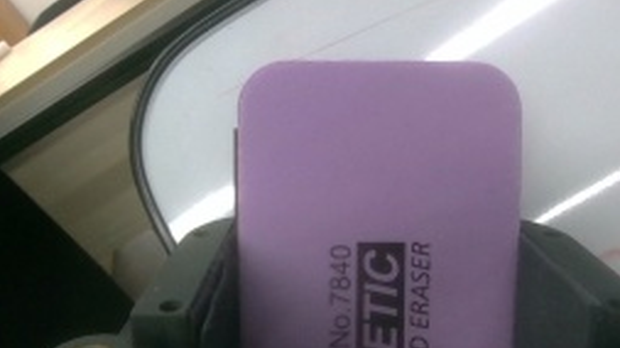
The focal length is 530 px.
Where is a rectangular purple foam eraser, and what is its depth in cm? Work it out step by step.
Position in the image: (381, 140)
Endpoints: (241, 290), (513, 290)
Apparent span = 513 - 241 = 272 px
Physical span: about 4.5 cm
Distance = focal length * physical span / apparent span = 530 * 4.5 / 272 = 8.8 cm
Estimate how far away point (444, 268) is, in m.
0.086
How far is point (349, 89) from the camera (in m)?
0.083
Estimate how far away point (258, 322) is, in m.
0.089
